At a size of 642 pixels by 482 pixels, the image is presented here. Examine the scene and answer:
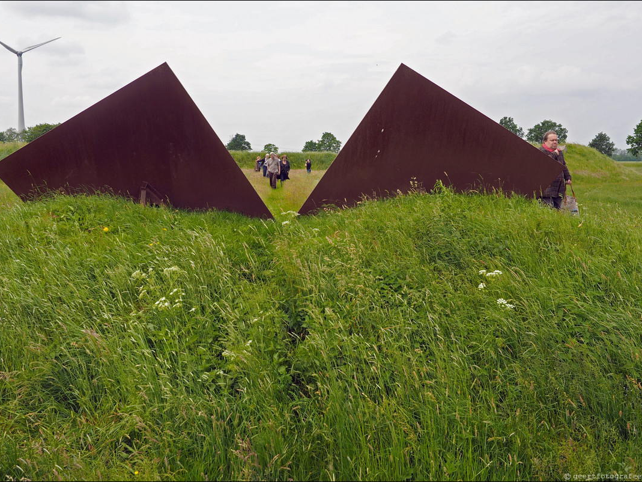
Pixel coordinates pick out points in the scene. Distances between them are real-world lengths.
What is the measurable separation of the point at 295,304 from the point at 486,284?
152cm

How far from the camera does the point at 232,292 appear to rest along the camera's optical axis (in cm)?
339

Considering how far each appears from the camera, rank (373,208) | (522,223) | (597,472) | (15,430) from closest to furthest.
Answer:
(597,472), (15,430), (522,223), (373,208)

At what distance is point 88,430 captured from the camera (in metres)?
2.22

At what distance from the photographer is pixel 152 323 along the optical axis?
3.00 m

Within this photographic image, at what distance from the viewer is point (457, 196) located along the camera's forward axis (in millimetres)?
5144

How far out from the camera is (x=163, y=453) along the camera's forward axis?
2045mm

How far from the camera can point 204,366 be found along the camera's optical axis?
2552mm

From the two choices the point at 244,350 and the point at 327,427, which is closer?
the point at 327,427

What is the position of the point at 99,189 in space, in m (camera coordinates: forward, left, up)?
(5.75, 3.23, 0.76)

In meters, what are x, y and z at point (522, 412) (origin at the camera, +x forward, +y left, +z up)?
(2.21, -1.09, -0.92)

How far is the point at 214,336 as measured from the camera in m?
2.97

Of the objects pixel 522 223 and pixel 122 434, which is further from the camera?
pixel 522 223

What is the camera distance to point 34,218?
480 centimetres

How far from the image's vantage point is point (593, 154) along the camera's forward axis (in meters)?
21.4

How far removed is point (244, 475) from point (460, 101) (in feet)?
16.0

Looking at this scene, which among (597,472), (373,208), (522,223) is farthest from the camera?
(373,208)

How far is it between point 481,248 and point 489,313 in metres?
1.08

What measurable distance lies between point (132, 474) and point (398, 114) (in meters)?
4.93

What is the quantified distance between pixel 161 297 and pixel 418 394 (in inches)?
85.6

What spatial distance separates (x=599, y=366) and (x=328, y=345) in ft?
5.14

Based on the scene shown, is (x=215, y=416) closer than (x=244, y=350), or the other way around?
(x=215, y=416)

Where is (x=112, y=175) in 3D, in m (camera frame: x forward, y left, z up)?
(5.67, 3.01, 0.94)
